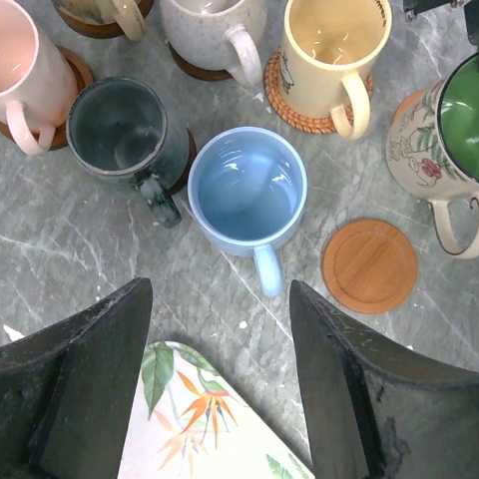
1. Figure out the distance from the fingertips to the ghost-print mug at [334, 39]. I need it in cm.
32.3 cm
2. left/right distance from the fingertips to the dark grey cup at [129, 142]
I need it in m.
0.109 m left
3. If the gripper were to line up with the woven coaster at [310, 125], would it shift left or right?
right
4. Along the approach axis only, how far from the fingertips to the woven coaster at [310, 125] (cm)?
25.6 cm
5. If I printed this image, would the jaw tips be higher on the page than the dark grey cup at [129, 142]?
no
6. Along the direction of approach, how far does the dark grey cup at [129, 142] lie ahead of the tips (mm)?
240 mm
